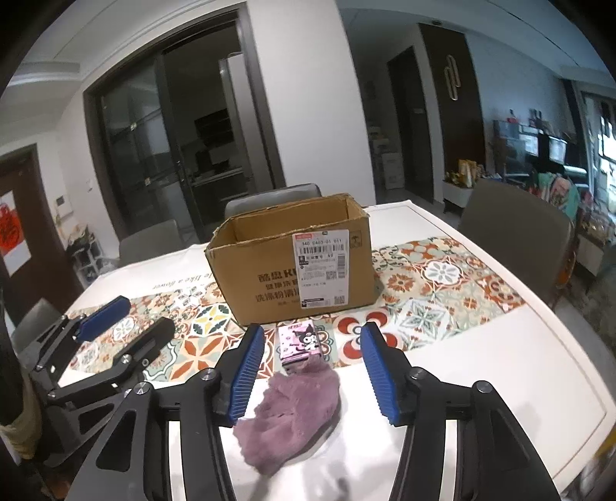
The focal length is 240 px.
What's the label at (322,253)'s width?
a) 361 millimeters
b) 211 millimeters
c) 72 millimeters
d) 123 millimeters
c
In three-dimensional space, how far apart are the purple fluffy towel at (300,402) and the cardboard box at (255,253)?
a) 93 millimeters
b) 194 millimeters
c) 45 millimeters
b
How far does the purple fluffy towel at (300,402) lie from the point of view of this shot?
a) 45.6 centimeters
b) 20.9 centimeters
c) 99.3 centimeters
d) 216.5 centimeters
b
